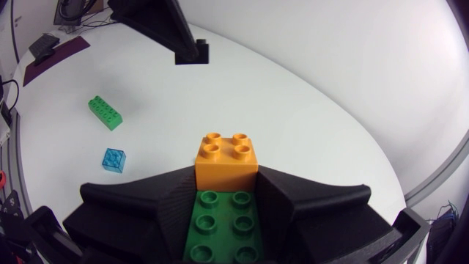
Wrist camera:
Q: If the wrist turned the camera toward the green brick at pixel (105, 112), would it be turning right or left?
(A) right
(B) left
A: B
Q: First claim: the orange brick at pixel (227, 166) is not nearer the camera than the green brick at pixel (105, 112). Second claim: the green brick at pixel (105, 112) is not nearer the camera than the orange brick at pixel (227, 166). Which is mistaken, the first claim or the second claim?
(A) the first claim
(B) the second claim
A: A
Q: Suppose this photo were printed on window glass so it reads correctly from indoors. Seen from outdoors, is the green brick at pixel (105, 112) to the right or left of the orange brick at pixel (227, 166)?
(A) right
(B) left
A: A
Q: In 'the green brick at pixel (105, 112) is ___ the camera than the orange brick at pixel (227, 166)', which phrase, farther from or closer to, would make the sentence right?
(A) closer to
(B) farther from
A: B
